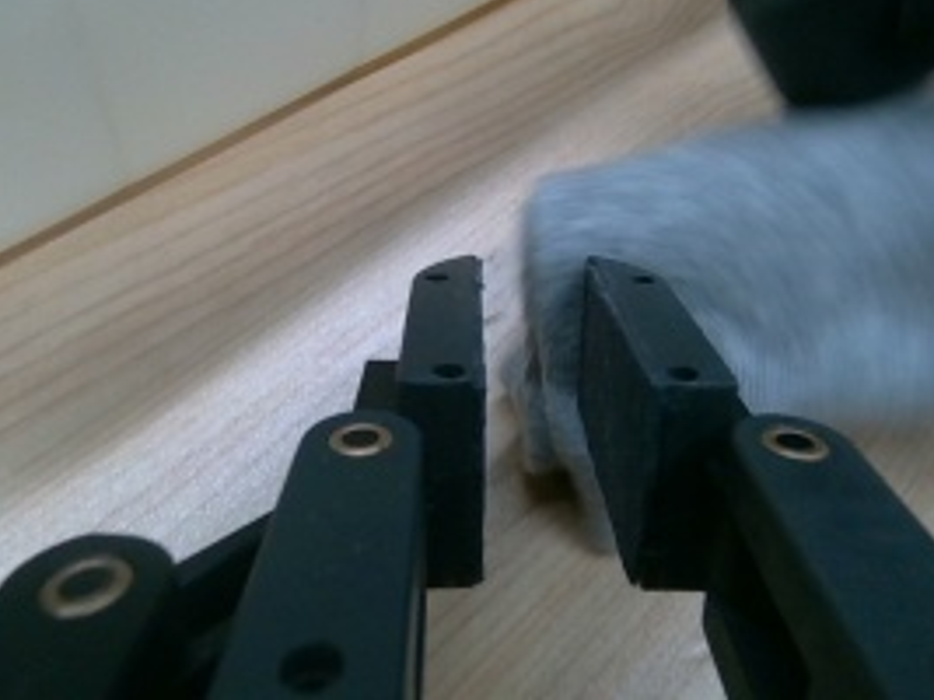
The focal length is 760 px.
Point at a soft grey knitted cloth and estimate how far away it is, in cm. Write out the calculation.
Pixel: (886, 246)
Opposite edges: (779, 125), (858, 415)
Apparent size = √((858 - 779)² + (415 - 125)²) = 301 px
Physical size ≈ 4.6 cm
Distance = focal length × physical size / apparent size = 760 × 4.6 / 301 = 11.6 cm
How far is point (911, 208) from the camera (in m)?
0.111
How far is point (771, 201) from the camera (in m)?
0.111
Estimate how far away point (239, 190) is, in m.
0.149
